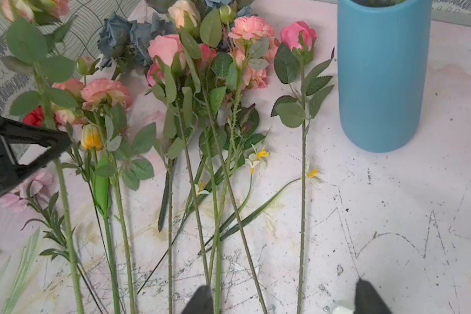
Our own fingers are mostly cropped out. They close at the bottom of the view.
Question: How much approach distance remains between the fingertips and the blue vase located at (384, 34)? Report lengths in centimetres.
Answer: Roughly 18 centimetres ahead of the tips.

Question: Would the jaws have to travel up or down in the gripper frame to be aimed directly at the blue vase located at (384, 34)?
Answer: In the gripper's frame, the vertical direction toward the blue vase located at (384, 34) is up.

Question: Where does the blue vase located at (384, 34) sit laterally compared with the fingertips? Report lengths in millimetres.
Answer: 79 millimetres right, roughly.

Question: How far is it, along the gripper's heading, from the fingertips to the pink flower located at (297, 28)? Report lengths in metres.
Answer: About 0.42 metres, forward only.

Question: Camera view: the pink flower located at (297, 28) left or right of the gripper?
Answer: Hmm, right.

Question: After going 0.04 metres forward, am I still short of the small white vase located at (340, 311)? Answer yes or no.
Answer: Yes

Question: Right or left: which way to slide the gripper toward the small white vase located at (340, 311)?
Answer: Hmm, right.

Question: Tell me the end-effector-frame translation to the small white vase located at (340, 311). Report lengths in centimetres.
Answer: The gripper should go 4 centimetres right, 9 centimetres down and 6 centimetres forward.

